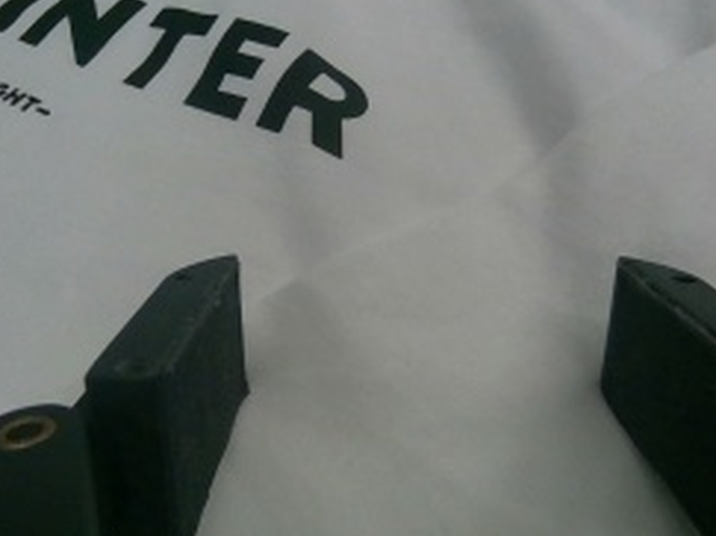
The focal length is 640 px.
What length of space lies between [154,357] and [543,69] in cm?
12.3

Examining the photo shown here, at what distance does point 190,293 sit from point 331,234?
43 millimetres

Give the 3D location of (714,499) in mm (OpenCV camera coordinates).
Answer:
(42, 27, 73)

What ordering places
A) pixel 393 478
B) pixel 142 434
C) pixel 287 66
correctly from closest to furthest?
pixel 142 434
pixel 393 478
pixel 287 66

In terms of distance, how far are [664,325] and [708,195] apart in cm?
5.3

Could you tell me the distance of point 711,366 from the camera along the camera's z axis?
73 mm

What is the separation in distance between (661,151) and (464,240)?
0.156 feet

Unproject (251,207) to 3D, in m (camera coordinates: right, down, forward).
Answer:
(-0.021, -0.012, 0.129)

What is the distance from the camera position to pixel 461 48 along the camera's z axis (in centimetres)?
16.4

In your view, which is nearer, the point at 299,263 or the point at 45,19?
the point at 299,263

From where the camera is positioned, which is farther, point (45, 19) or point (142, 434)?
point (45, 19)

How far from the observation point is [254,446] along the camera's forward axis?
0.095 metres

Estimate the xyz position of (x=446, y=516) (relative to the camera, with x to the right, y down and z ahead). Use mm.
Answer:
(12, 35, 88)

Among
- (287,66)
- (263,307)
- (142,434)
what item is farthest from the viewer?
(287,66)

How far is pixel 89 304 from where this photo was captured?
0.387ft

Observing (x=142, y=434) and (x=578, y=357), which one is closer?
(x=142, y=434)

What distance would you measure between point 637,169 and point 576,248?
25mm

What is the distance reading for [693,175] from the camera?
0.126m

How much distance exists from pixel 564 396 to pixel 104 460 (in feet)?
0.214

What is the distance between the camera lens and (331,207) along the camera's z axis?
130mm

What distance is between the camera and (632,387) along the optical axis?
9.0 centimetres

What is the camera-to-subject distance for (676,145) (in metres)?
0.131

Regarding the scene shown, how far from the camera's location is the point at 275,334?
0.107 meters
